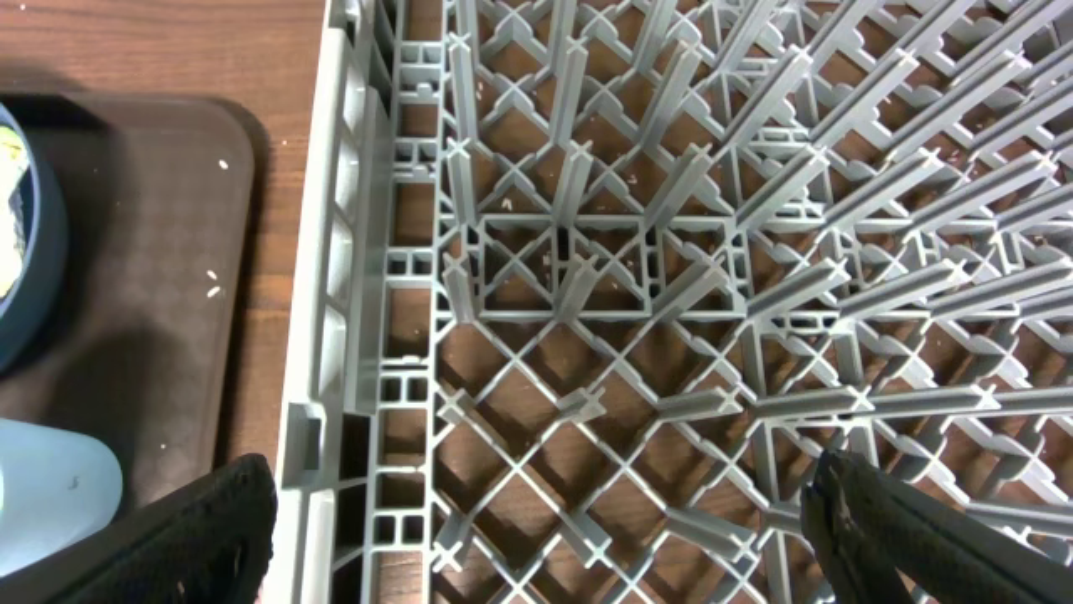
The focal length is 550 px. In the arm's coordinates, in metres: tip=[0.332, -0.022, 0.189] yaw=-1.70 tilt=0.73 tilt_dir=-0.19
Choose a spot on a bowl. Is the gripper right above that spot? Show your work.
Bowl: at (31, 296)
Where the gripper would land: (511, 480)
Offset right in the picture ≈ -0.228 m
Offset up in the picture ≈ 0.080 m
Picture right, in the arm's axes = (cos(yaw), sin(yaw)) = (cos(-1.70), sin(-1.70)) = (-0.129, -0.992)
Picture up, in the arm's axes = (-sin(yaw), cos(yaw)) = (0.992, -0.129)
Move = offset right × picture right + offset up × picture up = -0.228 × (-0.129, -0.992) + 0.080 × (0.992, -0.129) = (0.109, 0.216) m
Goal = tip + move = (0.332, -0.022) + (0.109, 0.216) = (0.441, 0.194) m
Length of the move = √(0.109² + 0.216²) = 0.242 m
Lined up (within 0.02 m)? 0.242 ≥ 0.02, so no
